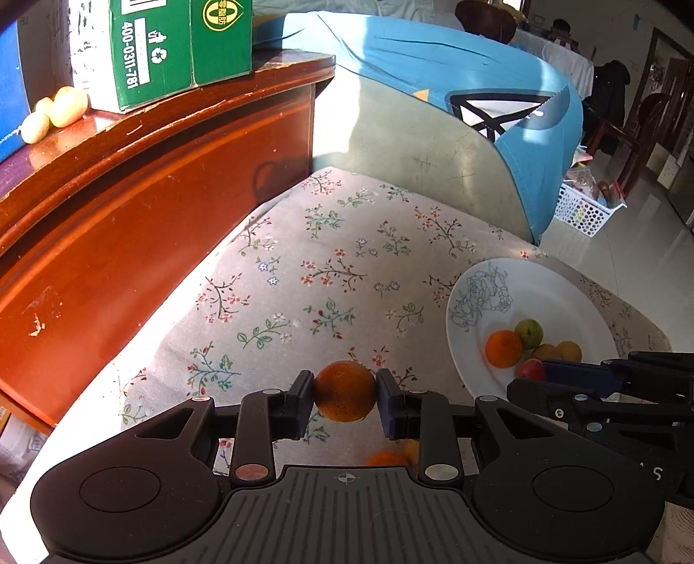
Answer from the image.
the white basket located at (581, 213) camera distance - 986 mm
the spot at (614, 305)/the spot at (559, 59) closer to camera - the spot at (614, 305)
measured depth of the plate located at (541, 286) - 309 mm
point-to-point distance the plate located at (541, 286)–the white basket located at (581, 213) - 1023 mm
